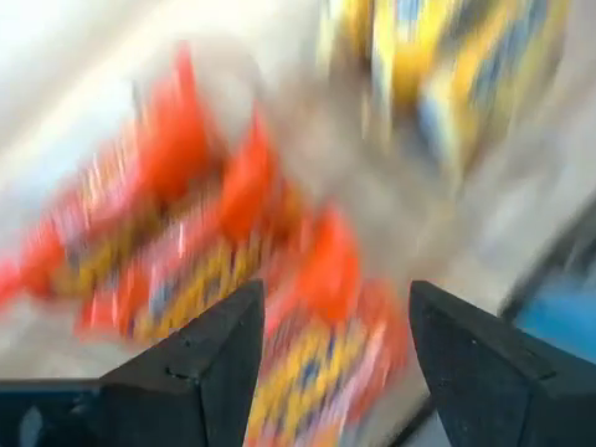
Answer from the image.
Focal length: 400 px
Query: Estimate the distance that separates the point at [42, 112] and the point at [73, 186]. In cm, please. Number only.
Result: 5.3
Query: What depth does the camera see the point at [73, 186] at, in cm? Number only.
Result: 27.6
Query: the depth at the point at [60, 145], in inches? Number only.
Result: 10.8
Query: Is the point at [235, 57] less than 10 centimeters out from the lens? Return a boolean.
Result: False
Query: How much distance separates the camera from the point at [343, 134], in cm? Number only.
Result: 31.2
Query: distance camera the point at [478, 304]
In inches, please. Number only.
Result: 13.9
